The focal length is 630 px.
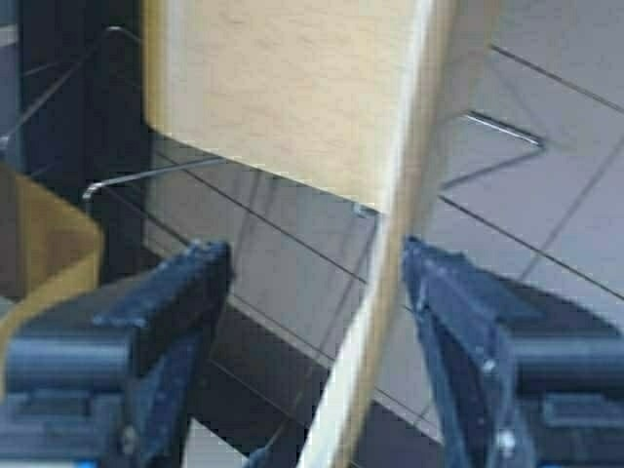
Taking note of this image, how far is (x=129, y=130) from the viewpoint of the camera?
1.408 m

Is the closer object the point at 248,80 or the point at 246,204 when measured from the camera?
the point at 248,80

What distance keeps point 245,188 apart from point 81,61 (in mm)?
413

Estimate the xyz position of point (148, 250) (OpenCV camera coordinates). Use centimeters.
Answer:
(-48.9, 8.2, 159.9)

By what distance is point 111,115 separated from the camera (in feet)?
4.632

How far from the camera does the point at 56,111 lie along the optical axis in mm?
1398

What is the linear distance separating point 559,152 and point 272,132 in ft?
1.696

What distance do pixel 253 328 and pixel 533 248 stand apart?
0.751 metres

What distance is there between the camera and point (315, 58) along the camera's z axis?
65.5 centimetres

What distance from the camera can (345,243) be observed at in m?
1.281

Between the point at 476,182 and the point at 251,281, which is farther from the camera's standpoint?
the point at 251,281

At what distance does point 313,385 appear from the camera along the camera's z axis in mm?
1574

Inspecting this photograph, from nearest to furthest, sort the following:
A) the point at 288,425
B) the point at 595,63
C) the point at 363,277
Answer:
the point at 595,63
the point at 363,277
the point at 288,425

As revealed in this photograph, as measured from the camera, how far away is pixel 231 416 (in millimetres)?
1674

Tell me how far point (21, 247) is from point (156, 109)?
1.621ft

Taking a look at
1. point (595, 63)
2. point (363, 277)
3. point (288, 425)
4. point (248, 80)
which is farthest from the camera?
point (288, 425)

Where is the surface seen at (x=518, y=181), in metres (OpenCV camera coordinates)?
(0.299, -0.061, 1.058)

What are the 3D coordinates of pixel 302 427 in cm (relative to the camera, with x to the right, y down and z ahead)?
(-10.2, 57.0, 170.0)

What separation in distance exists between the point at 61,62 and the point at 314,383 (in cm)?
94.2

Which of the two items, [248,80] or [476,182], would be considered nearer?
[248,80]

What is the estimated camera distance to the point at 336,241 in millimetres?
1290

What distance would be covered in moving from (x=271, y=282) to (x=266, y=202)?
0.218 metres

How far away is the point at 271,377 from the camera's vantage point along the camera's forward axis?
1634 mm
